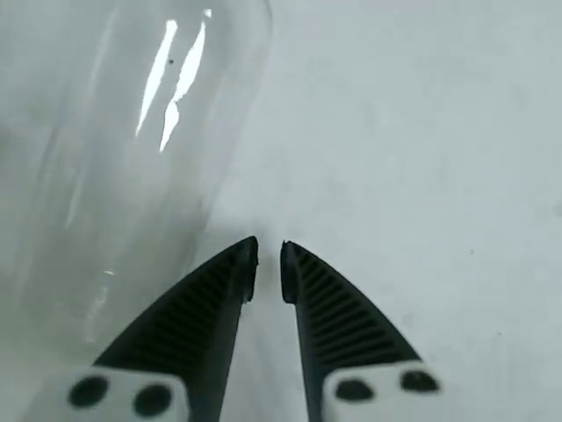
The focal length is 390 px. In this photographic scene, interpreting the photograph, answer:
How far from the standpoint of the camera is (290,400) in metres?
0.159

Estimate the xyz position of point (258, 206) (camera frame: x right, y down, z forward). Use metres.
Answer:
(-0.012, -0.002, 0.146)

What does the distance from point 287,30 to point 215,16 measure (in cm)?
2.5

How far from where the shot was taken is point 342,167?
148 millimetres

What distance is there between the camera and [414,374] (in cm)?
7.9

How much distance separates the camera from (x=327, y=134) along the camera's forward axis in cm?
14.5

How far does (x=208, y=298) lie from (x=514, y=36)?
140 millimetres

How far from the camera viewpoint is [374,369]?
0.080 m

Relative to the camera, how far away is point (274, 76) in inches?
5.49

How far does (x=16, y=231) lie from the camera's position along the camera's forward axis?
0.428 ft

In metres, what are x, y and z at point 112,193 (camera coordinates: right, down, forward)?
(-0.058, -0.006, 0.131)

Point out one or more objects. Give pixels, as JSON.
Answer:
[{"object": "clear capless bottle", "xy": [133, 158]}]

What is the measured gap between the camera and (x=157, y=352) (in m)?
0.087

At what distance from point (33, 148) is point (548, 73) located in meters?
0.182

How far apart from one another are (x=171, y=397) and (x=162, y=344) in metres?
0.018
